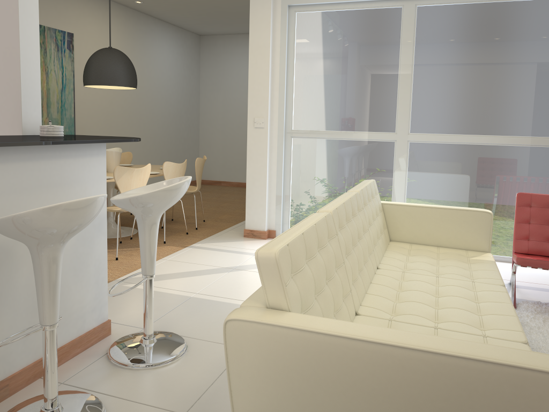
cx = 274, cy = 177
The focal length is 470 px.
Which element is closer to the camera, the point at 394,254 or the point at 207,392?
the point at 207,392

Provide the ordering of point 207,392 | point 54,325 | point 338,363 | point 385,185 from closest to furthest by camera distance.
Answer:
point 338,363 → point 54,325 → point 207,392 → point 385,185

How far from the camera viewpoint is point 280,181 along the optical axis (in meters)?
5.49

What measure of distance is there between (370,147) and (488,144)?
1.18 m

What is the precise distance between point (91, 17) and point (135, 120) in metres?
1.83

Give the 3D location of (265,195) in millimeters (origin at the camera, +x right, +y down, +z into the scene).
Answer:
(-108, 202, 5468)

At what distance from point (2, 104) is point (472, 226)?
3320mm

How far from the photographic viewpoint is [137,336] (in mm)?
2814

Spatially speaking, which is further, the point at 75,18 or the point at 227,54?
the point at 227,54

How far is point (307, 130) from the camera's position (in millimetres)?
5386

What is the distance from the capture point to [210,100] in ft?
33.5

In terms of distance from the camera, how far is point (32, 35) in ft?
9.94

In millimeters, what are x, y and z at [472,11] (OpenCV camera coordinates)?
(1965, -1654, 4721)

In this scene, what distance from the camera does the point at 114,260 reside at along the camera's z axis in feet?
14.9

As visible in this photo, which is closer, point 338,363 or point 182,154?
point 338,363

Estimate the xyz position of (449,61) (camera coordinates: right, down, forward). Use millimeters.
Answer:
(1777, -1186, 4834)

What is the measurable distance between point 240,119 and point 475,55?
594 cm

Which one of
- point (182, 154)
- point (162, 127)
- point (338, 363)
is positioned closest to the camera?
point (338, 363)

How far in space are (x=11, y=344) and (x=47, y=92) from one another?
4801 mm

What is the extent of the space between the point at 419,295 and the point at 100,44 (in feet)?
21.0

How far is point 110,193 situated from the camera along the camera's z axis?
5.60m

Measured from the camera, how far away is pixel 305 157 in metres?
5.43

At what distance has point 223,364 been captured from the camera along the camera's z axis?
261 centimetres
